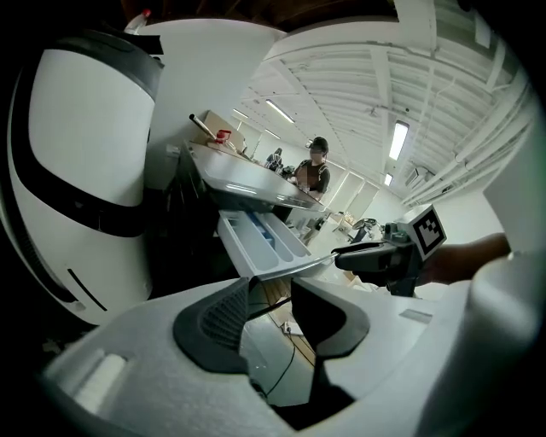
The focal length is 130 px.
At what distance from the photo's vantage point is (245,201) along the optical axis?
24.0cm

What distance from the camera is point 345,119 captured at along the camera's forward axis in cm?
240.2

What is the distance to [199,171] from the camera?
0.730 feet

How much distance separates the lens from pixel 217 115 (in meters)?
1.176

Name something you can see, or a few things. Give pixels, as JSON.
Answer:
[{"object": "drawer", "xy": [265, 243]}]

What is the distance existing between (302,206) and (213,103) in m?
1.590

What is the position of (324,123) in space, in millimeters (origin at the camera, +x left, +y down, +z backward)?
(-1547, -2768, -3173)

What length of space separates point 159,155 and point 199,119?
0.590 m

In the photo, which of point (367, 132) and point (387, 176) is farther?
point (387, 176)

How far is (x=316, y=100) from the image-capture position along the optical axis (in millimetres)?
2278

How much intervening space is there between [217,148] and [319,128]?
433.1 cm

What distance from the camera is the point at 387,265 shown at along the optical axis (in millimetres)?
152

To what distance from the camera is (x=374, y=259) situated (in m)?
0.159

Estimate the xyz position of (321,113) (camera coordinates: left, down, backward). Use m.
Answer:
(-1.291, -2.719, -2.754)

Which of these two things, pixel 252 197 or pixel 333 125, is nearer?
pixel 252 197

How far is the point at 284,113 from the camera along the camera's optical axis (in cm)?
324.3

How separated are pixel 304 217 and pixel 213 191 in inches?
11.91

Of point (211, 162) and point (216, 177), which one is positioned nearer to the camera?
point (216, 177)
